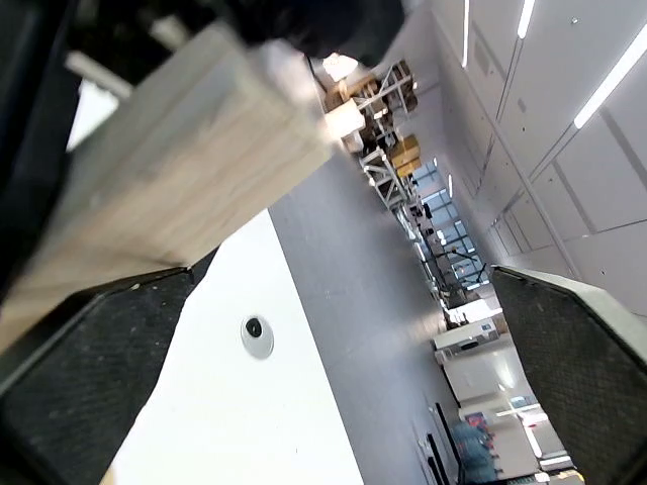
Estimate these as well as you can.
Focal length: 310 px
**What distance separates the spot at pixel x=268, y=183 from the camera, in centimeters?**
8.1 cm

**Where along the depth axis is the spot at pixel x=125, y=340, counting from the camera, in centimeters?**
6.8 cm

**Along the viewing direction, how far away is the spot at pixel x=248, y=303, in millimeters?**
412 mm

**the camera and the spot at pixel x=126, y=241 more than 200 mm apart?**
nope

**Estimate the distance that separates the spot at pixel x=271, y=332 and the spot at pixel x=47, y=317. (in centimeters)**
37.9 cm

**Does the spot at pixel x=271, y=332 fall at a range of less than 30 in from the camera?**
yep

